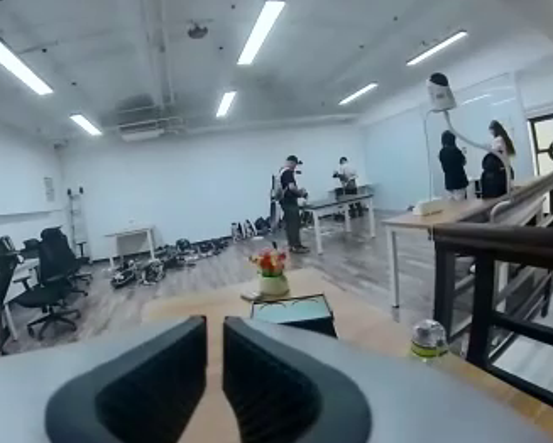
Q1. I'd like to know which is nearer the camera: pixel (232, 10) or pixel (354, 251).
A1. Pixel (232, 10).

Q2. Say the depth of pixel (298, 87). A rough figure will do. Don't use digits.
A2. Six hundred seventeen centimetres.

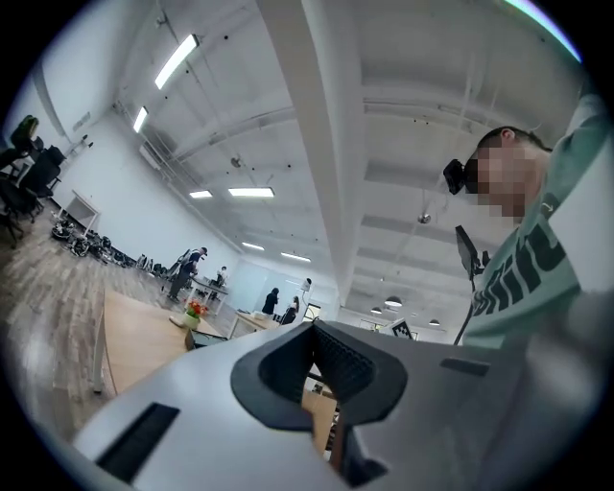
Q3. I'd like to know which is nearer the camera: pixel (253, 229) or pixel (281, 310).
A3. Pixel (281, 310).

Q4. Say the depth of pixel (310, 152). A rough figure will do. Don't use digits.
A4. Ninety-six centimetres.

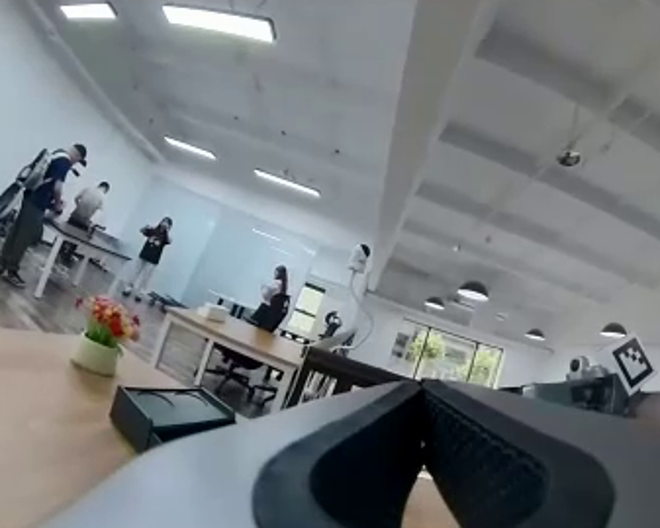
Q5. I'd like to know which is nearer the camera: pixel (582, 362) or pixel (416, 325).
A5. Pixel (582, 362).

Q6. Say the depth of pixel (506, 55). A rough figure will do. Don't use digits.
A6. One hundred eighty-one centimetres.

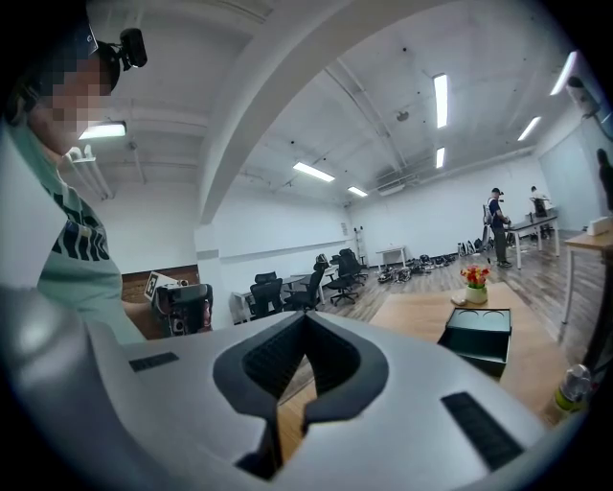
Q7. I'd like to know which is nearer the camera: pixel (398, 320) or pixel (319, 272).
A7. Pixel (398, 320).

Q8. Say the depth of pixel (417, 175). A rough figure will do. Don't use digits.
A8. Three hundred ninety-eight centimetres.

